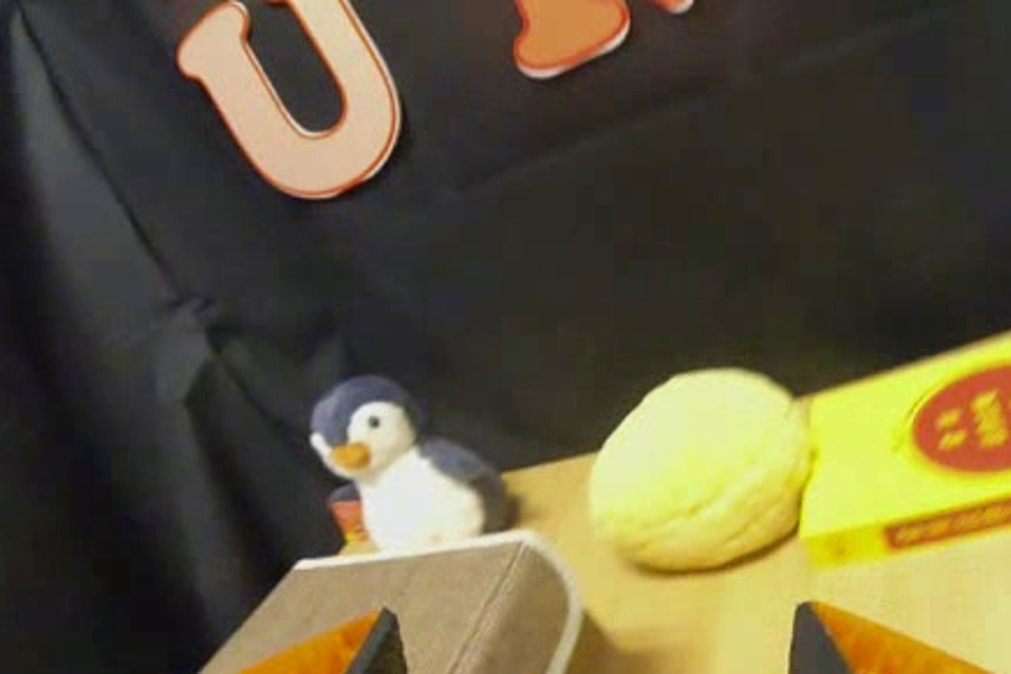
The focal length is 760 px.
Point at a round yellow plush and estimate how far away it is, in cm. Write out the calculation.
Location: (696, 484)
Edges: (593, 470), (807, 470)
Span in the image = 807 - 593 = 214 px
Real span ≈ 14.7 cm
Distance from the camera = focal length · real span / span in the image = 760 · 14.7 / 214 = 52.2 cm
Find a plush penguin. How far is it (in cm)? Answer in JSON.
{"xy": [438, 496], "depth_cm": 62.6}
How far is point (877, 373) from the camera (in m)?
0.733
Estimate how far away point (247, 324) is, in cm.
99.1
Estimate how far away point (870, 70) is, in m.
0.603
